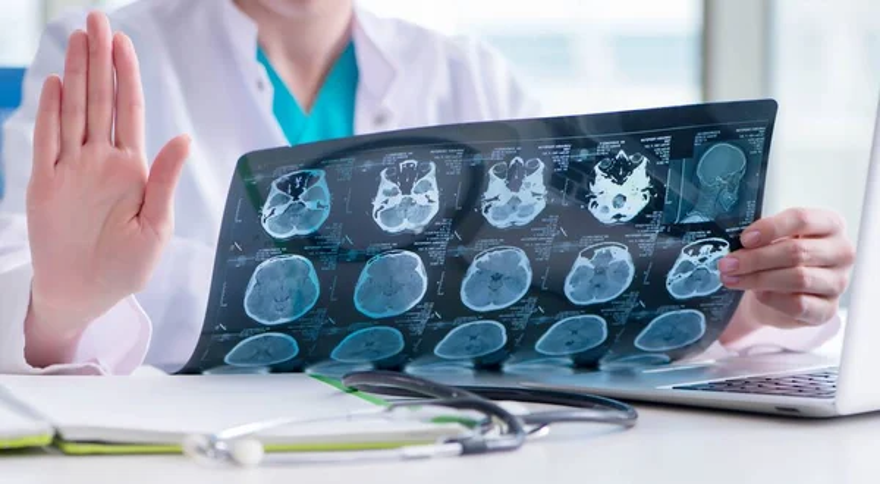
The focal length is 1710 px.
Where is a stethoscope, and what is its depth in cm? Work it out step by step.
Position in the image: (437, 396)
Edge pixels: (182, 445), (627, 405)
Span in the image = √((627 - 182)² + (445 - 405)²) = 447 px
Real span ≈ 24.4 cm
Distance from the camera = focal length · real span / span in the image = 1710 · 24.4 / 447 = 93.3 cm
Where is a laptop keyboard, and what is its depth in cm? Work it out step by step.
Position in the image: (776, 385)
Edge pixels: (673, 387), (836, 383)
Span in the image = √((836 - 673)² + (387 - 383)²) = 163 px
Real span ≈ 10.3 cm
Distance from the camera = focal length · real span / span in the image = 1710 · 10.3 / 163 = 108.1 cm
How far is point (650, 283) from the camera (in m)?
1.153
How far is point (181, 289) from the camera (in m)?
1.517
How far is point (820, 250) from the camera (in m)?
1.258
